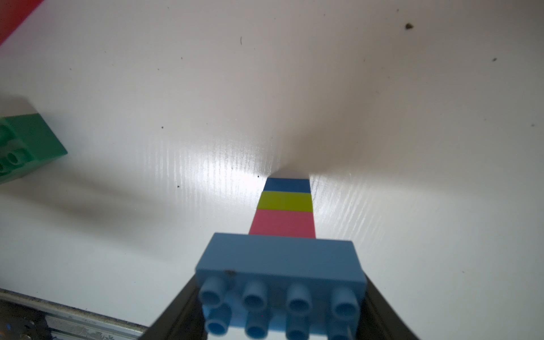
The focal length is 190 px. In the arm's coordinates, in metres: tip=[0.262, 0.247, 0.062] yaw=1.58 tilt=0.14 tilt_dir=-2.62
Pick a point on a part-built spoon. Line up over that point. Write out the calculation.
Part-built spoon: at (284, 206)
Spot straight below the gripper: (276, 276)
Offset right in the image: about 0.003 m
Offset up in the image: about 0.024 m
Image right, in the arm's axes = (cos(yaw), sin(yaw)) = (cos(1.58), sin(1.58)) = (-0.009, 1.000)
Image up, in the arm's axes = (-sin(yaw), cos(yaw)) = (-1.000, -0.009)
Move = offset right * image right + offset up * image up = 0.003 * (-0.009, 1.000) + 0.024 * (-1.000, -0.009) = (-0.024, 0.003) m
New position = tip + move = (0.262, 0.247) + (-0.024, 0.003) = (0.238, 0.250) m
Length of the move = sqrt((-0.024)^2 + 0.003^2) = 0.024 m
Already lined up (within 0.02 m)? 0.024 >= 0.02, so no
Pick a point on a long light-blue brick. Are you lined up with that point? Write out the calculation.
Long light-blue brick: at (280, 261)
Spot straight below the gripper: (276, 276)
Offset right in the image: about 0.002 m
Offset up in the image: about 0.029 m
Image right, in the arm's axes = (cos(yaw), sin(yaw)) = (cos(1.58), sin(1.58)) = (-0.009, 1.000)
Image up, in the arm's axes = (-sin(yaw), cos(yaw)) = (-1.000, -0.009)
Move = offset right * image right + offset up * image up = 0.002 * (-0.009, 1.000) + 0.029 * (-1.000, -0.009) = (-0.029, 0.002) m
New position = tip + move = (0.262, 0.247) + (-0.029, 0.002) = (0.233, 0.249) m
Length of the move = sqrt((-0.029)^2 + 0.002^2) = 0.029 m
Lined up (within 0.02 m)? 0.029 >= 0.02, so no
